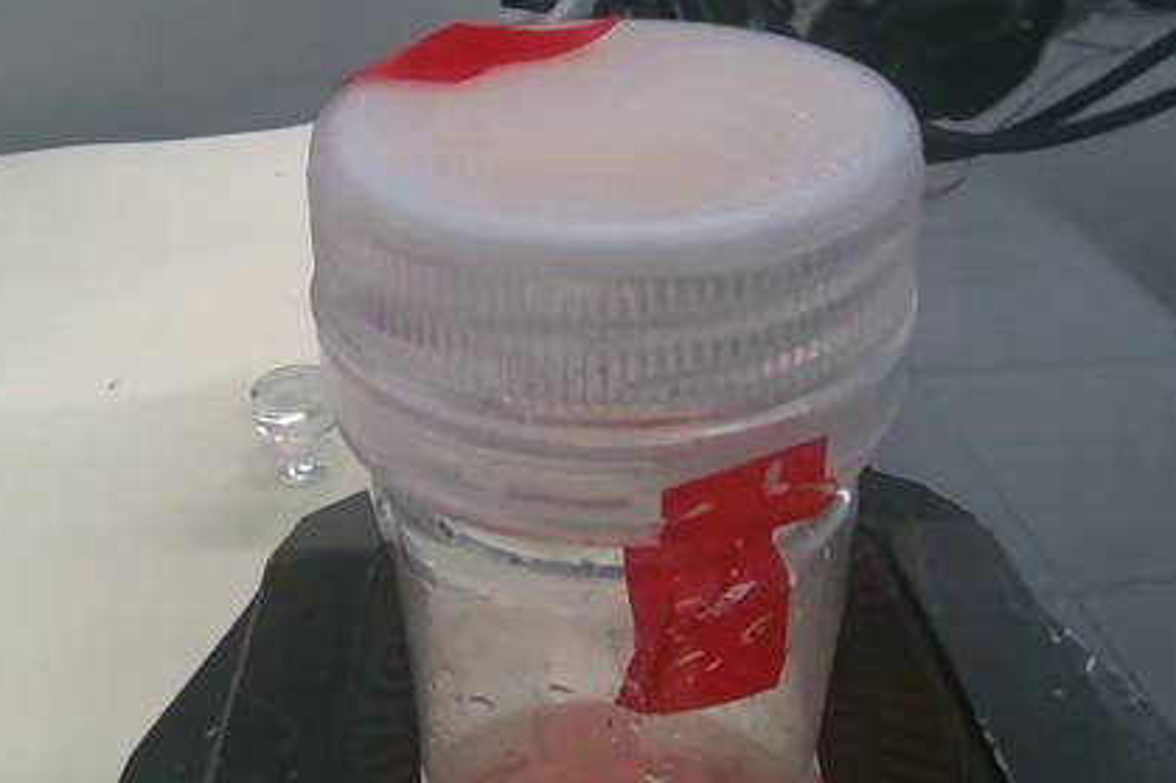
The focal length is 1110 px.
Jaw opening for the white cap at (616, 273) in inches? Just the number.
1.4
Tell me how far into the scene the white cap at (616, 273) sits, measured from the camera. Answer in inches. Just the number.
2.2
